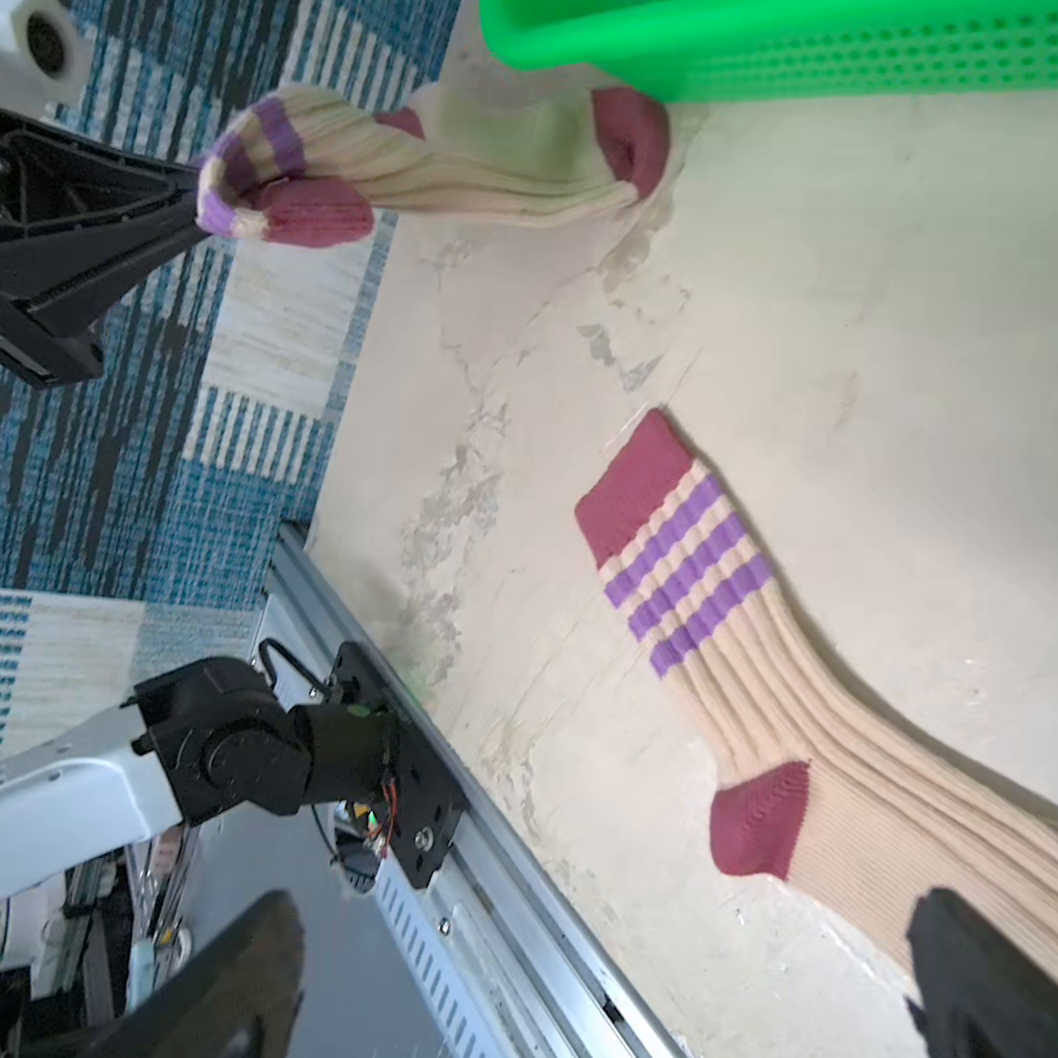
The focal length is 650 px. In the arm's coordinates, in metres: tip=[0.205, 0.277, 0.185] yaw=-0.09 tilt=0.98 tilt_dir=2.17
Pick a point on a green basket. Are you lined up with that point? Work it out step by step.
Green basket: pixel (697, 46)
Where the gripper would land if it went straight down: (964, 827)
Gap right in the image ≈ -0.036 m
Gap up in the image ≈ 0.250 m
Image right, in the arm's axes = (cos(yaw), sin(yaw)) = (cos(-0.09), sin(-0.09)) = (0.996, -0.090)
Image up, in the arm's axes = (-sin(yaw), cos(yaw)) = (0.090, 0.996)
Move = gap right × image right + gap up × image up = -0.036 × (0.996, -0.090) + 0.250 × (0.090, 0.996) = (-0.013, 0.252) m
New position = tip + move = (0.205, 0.277) + (-0.013, 0.252) = (0.192, 0.529) m
Distance to move = √((-0.013)² + 0.252²) = 0.252 m
Lined up (within 0.02 m)? 0.252 ≥ 0.02, so no
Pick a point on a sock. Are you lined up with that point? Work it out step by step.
Sock: pixel (303, 163)
Where the gripper would land if it went straight down: (964, 827)
Gap right in the image ≈ -0.157 m
Gap up in the image ≈ 0.222 m
Image right, in the arm's axes = (cos(yaw), sin(yaw)) = (cos(-0.09), sin(-0.09)) = (0.996, -0.090)
Image up, in the arm's axes = (-sin(yaw), cos(yaw)) = (0.090, 0.996)
Move = gap right × image right + gap up × image up = -0.157 × (0.996, -0.090) + 0.222 × (0.090, 0.996) = (-0.136, 0.235) m
New position = tip + move = (0.205, 0.277) + (-0.136, 0.235) = (0.069, 0.512) m
Distance to move = √((-0.136)² + 0.235²) = 0.272 m
Lined up (within 0.02 m)? 0.272 ≥ 0.02, so no
